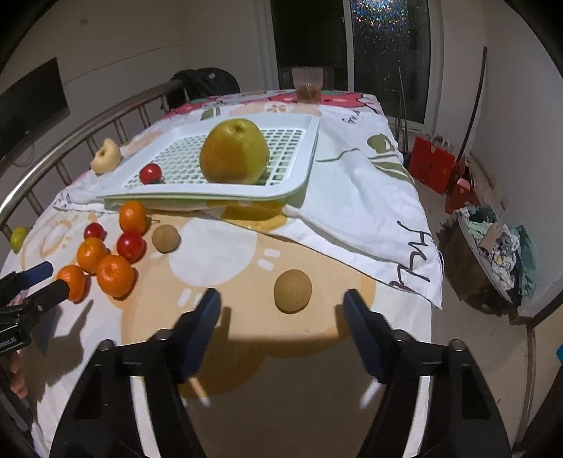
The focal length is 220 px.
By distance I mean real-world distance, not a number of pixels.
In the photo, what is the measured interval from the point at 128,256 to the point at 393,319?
23.3cm

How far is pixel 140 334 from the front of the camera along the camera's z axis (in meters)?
0.13

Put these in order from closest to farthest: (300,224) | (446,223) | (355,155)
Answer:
(300,224), (355,155), (446,223)

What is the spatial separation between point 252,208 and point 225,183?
0.04 m

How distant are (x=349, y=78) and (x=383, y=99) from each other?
354 mm

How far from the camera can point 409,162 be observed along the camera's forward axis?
1.51 m

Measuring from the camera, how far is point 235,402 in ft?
0.33

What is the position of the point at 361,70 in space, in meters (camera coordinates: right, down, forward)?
(0.720, -1.447, 1.401)

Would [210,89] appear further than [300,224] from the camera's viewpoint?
Yes

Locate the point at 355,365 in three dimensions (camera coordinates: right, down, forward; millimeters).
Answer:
(47, 80, 110)

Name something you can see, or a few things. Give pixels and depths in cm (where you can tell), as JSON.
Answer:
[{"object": "lone brown fruit", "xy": [293, 291], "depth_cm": 13.0}, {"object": "yellow-green fruit", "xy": [18, 238]}, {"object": "rail", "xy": [70, 141]}]

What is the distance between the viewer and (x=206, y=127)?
38.2 centimetres

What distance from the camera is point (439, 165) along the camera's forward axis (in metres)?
1.22

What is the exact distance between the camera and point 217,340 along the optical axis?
0.425 feet

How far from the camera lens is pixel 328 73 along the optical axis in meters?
1.58

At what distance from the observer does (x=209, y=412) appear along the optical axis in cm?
9.4

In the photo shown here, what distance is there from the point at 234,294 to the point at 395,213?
162 mm

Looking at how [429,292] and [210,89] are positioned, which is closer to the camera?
[429,292]
